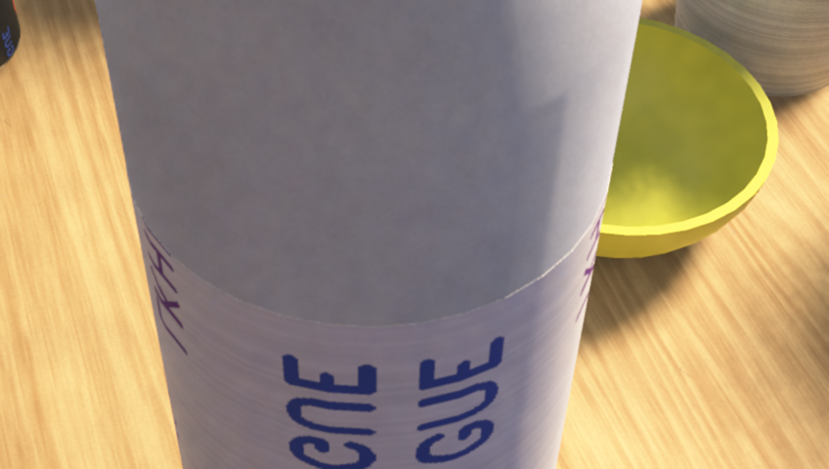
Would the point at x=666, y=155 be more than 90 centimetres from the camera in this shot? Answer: no
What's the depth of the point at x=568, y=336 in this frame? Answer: about 22.3 centimetres
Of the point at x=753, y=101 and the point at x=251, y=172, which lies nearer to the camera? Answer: the point at x=251, y=172
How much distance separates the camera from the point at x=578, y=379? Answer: about 37.0 centimetres
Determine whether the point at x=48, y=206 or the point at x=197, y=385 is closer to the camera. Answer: the point at x=197, y=385
